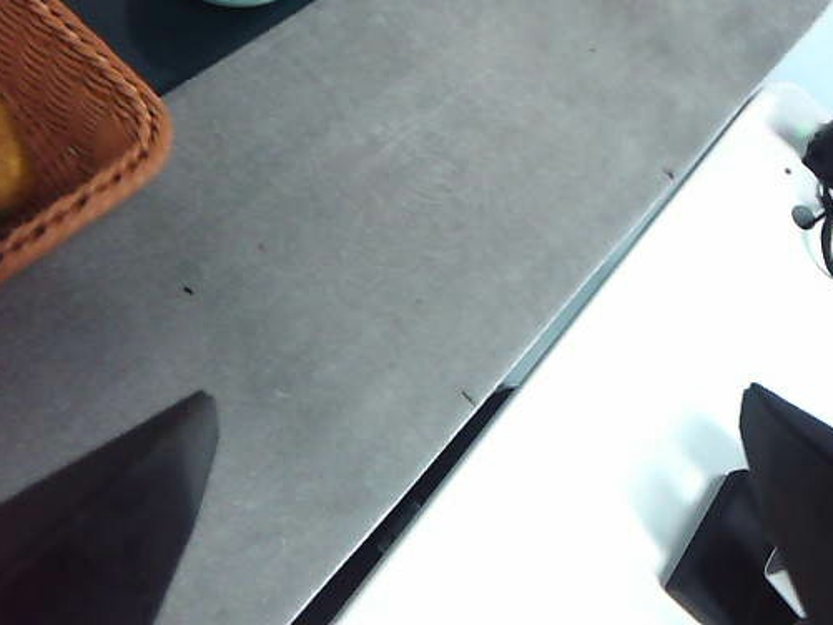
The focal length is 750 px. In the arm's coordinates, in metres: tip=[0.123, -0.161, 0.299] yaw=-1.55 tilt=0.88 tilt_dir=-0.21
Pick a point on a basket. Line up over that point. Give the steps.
Basket: pixel (93, 125)
Where the gripper would land: (330, 554)
Gap right in the image ≈ -0.136 m
Gap up in the image ≈ 0.191 m
Image right, in the arm's axes = (cos(yaw), sin(yaw)) = (cos(-1.55), sin(-1.55)) = (0.021, -1.000)
Image up, in the arm's axes = (-sin(yaw), cos(yaw)) = (1.000, 0.021)
Move = gap right × image right + gap up × image up = -0.136 × (0.021, -1.000) + 0.191 × (1.000, 0.021) = (0.188, 0.140) m
Goal = tip + move = (0.123, -0.161) + (0.188, 0.140) = (0.311, -0.021) m
Distance to move = √(0.188² + 0.140²) = 0.234 m
Lined up already (within 0.02 m)? 0.234 ≥ 0.02, so no
